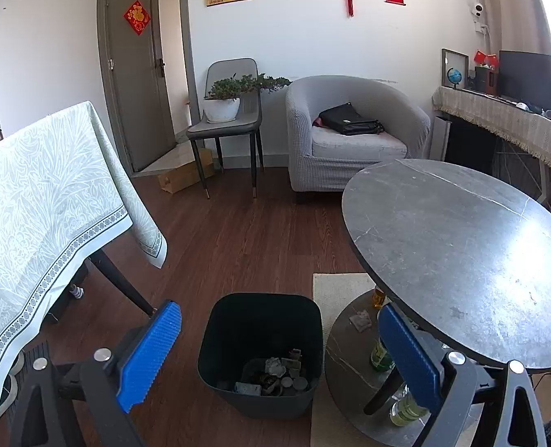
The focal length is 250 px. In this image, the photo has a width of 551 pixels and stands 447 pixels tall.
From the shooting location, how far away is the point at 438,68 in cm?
124.6

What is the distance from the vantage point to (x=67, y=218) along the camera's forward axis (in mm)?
343

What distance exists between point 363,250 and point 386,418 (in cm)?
41.5

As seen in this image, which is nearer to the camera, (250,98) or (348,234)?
(348,234)

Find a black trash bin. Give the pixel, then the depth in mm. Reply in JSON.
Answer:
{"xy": [260, 329], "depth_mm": 573}

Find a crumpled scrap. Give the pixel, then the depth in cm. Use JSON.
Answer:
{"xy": [361, 320], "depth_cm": 58.7}

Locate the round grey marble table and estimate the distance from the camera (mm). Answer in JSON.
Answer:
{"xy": [468, 256], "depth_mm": 222}

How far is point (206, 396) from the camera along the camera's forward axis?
54.7cm

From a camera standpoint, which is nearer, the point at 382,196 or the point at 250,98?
the point at 382,196

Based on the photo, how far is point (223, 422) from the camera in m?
0.49

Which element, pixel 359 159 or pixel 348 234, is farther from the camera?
pixel 359 159

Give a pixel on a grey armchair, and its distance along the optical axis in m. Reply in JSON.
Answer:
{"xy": [345, 133], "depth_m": 1.207}

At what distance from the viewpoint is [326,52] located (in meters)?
1.34

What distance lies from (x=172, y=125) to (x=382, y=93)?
2.27 metres

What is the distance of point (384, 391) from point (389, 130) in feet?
4.21

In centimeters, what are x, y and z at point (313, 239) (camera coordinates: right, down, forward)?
(16.6, 6.8, 109.9)

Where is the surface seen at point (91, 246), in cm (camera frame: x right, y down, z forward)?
(-36.2, 4.2, 39.6)

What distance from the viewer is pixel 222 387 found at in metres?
0.47

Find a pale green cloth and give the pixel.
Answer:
(26, 223)

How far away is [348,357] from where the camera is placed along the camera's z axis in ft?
1.66

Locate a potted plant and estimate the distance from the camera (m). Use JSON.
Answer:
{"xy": [225, 102], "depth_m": 1.269}

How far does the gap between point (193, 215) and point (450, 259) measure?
4.263ft

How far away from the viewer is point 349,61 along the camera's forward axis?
4.452 ft
